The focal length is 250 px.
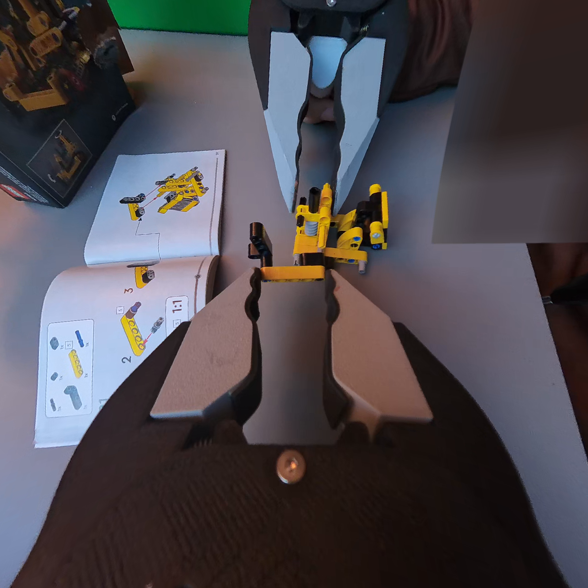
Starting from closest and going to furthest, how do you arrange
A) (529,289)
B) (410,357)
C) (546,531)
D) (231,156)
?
1. (410,357)
2. (546,531)
3. (529,289)
4. (231,156)

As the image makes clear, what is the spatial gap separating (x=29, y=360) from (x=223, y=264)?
0.14 meters

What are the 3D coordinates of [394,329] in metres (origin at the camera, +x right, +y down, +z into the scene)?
(0.037, 0.013, 0.090)

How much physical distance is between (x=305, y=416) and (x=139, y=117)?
1.082 feet

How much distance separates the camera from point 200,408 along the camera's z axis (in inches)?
2.53

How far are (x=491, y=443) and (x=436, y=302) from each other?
13.3 centimetres

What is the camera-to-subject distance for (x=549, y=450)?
0.14 metres

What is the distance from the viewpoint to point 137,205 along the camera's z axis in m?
0.21

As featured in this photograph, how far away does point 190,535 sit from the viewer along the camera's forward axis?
1.63 inches

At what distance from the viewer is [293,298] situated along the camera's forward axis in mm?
177

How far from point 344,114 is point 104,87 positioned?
9.07 inches

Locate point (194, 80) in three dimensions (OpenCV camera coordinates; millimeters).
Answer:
(-115, -247, 285)

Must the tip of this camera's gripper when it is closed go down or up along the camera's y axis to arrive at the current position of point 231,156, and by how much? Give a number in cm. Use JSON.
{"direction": "up", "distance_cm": 11.6}

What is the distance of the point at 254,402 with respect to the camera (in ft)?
0.25

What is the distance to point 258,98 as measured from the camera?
27.0 cm

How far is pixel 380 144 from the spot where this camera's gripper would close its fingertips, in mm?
178

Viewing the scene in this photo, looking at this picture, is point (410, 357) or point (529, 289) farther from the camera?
point (529, 289)

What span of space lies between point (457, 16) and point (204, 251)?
0.31 meters

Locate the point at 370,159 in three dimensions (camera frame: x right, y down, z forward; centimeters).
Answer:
(7.2, -12.7, 23.2)

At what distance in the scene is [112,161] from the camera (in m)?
0.23

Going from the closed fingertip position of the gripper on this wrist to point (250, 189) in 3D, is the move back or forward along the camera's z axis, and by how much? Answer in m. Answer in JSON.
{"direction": "forward", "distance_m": 0.066}

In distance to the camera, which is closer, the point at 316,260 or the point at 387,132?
the point at 316,260

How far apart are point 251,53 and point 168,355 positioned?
0.18m

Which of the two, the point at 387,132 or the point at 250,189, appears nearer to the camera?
the point at 250,189

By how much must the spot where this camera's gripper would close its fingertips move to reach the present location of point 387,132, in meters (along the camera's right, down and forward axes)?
(0.093, -0.146, 0.094)

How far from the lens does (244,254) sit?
7.58 inches

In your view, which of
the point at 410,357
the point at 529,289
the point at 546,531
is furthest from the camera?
the point at 529,289
